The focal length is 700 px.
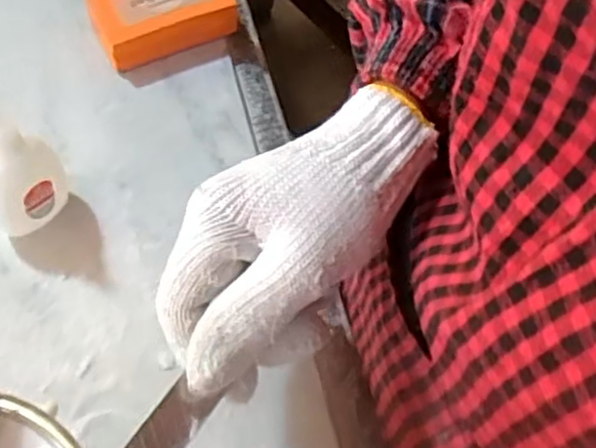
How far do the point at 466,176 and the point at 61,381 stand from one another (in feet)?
0.789

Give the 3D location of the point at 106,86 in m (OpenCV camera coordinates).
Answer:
(-0.130, -0.094, 0.463)

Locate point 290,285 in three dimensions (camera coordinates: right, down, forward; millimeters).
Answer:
(-3, 22, 269)

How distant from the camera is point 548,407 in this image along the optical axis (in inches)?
8.18

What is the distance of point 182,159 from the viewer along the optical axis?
0.435m

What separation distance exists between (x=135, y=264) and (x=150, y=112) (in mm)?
109

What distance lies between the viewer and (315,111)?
4.679ft

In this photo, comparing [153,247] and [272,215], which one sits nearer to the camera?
[272,215]

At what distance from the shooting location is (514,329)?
0.707 feet

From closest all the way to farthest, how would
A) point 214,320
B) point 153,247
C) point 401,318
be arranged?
point 214,320
point 401,318
point 153,247

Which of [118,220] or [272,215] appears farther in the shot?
[118,220]

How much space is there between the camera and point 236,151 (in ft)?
1.446

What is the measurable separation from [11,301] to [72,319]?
0.036m

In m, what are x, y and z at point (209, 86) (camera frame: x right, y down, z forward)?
(-0.061, -0.094, 0.465)

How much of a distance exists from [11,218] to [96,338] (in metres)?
0.089

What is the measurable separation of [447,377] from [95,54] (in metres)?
0.334

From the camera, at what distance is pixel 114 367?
373mm

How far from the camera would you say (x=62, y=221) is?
0.412 metres

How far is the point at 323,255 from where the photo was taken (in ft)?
0.886

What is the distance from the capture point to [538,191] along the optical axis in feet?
0.688

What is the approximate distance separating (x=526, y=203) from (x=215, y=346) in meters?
0.125

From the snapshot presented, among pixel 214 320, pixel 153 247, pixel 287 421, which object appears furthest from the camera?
pixel 153 247
